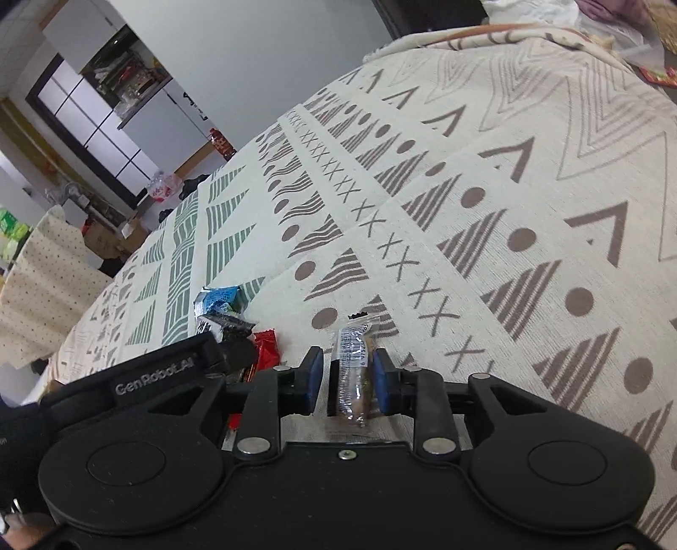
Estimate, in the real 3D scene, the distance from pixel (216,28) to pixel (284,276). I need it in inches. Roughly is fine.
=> 51
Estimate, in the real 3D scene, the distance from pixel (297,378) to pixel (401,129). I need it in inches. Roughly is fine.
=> 9
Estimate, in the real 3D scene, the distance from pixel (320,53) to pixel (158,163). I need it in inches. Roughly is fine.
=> 68
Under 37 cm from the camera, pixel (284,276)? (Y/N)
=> Y
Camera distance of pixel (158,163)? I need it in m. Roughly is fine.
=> 2.12
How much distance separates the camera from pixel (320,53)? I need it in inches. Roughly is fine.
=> 43
